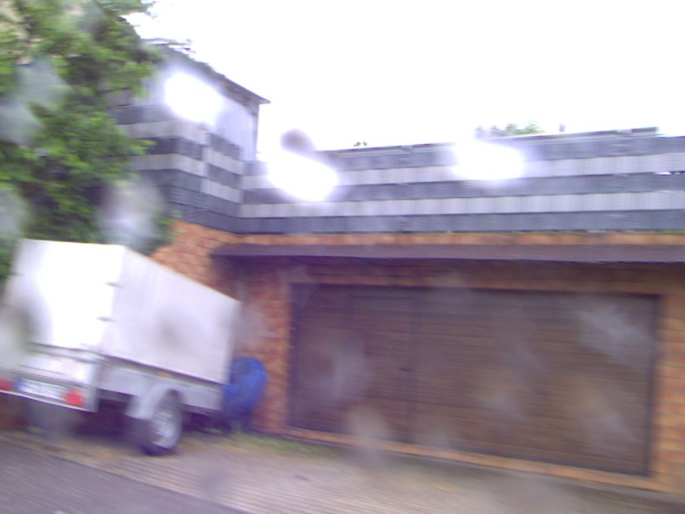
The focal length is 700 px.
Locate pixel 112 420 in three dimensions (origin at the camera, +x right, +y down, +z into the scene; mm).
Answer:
(-2582, 1764, 7550)

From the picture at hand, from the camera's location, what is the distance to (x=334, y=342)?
9848 mm

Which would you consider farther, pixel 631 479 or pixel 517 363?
pixel 517 363

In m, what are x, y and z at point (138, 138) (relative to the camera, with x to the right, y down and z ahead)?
(-2.66, -1.50, 9.08)

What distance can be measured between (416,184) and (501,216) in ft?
3.72

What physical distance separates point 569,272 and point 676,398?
170 cm

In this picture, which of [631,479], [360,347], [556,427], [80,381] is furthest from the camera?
[360,347]

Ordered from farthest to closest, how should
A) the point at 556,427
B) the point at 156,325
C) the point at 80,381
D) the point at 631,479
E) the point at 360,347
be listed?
the point at 360,347 → the point at 556,427 → the point at 631,479 → the point at 156,325 → the point at 80,381

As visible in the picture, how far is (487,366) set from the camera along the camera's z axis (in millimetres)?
9014

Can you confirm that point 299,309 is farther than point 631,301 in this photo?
Yes

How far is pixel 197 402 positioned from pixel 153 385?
0.77 m

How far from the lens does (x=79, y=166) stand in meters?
7.58

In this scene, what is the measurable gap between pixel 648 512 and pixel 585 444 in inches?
75.0

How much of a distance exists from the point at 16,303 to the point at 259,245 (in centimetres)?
456

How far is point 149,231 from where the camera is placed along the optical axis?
8.77m

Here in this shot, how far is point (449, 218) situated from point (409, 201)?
0.73 meters

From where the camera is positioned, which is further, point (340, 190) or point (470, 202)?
point (340, 190)

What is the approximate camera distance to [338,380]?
31.9ft

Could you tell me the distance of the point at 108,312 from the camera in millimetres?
5495

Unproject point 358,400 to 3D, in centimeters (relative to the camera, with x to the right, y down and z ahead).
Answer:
(21, 189, 965)

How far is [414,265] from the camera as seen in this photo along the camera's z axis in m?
9.23

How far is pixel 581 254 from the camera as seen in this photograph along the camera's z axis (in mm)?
7957

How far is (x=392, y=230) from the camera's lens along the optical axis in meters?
9.44
